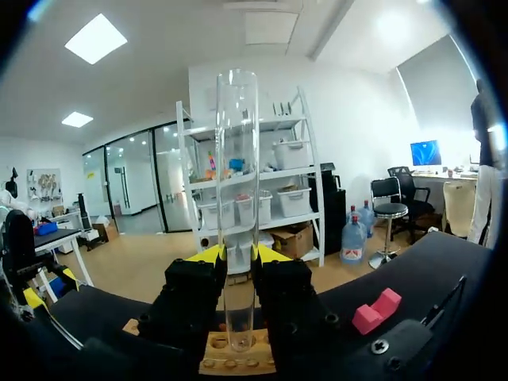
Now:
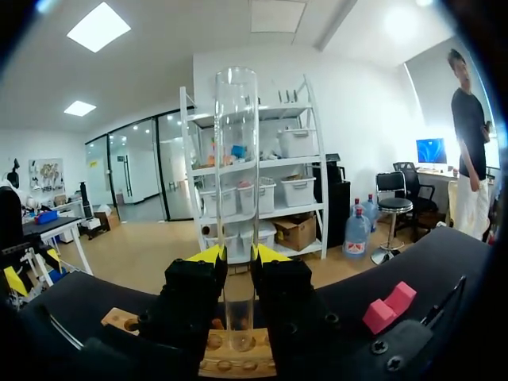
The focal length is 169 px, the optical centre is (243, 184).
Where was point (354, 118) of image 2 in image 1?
[348, 127]
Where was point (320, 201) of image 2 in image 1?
[316, 210]
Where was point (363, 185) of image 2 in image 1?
[359, 192]
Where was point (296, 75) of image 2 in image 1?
[290, 86]
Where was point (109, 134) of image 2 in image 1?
[106, 146]
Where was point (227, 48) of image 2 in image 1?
[222, 60]
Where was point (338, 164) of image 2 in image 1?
[333, 173]
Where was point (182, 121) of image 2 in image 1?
[179, 134]
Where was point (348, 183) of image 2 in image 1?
[344, 191]
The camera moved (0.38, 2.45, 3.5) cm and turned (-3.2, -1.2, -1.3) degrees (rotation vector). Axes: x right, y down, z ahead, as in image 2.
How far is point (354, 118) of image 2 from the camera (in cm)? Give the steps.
Same point in image 1: (348, 127)
Lens distortion: too large to triangulate
Depth by eye ≈ 164.1 cm
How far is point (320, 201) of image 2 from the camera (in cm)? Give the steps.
Same point in image 1: (316, 210)
Lens distortion: too large to triangulate
Depth by eye ≈ 144.3 cm
